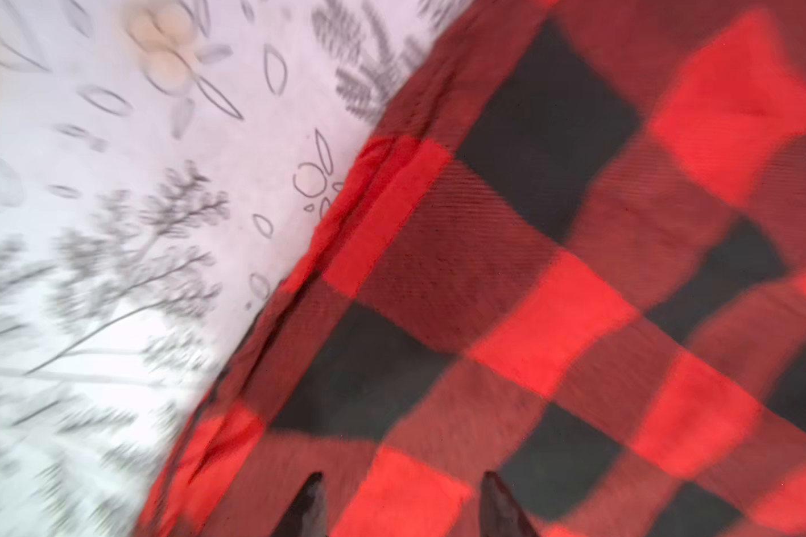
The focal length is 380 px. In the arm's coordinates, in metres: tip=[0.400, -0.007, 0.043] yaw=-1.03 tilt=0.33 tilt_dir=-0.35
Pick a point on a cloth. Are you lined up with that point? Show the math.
Cloth: pixel (623, 290)
Going straight down, the gripper lands at: (379, 422)
Gap right in the image ≈ 0.077 m
Gap up in the image ≈ 0.039 m
Image right, in the arm's axes = (cos(yaw), sin(yaw)) = (cos(-1.03), sin(-1.03)) = (0.515, -0.857)
Image up, in the arm's axes = (-sin(yaw), cos(yaw)) = (0.857, 0.515)
Move = gap right × image right + gap up × image up = 0.077 × (0.515, -0.857) + 0.039 × (0.857, 0.515) = (0.073, -0.046) m
Goal = tip + move = (0.400, -0.007) + (0.073, -0.046) = (0.473, -0.053) m
Distance to move = √(0.073² + (-0.046)²) = 0.086 m
Lined up (within 0.02 m)? 0.086 ≥ 0.02, so no
